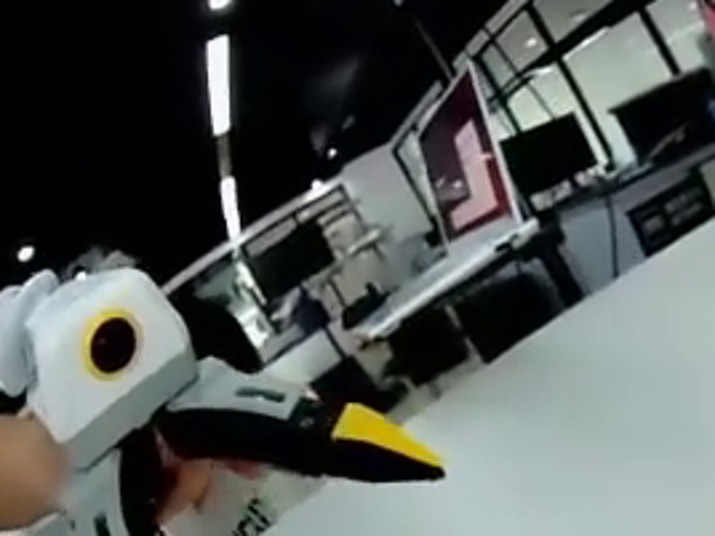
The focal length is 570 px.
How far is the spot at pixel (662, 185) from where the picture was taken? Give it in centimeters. Its depth is about 177.4 cm.
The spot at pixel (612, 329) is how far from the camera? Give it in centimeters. 50.7 cm.
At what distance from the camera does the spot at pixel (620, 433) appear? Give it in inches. It's 12.4 in away.
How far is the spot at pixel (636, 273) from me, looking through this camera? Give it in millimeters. Roughly 654 mm.
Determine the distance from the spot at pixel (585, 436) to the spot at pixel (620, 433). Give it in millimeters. Straight line: 30 mm.
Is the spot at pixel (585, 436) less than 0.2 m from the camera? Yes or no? no
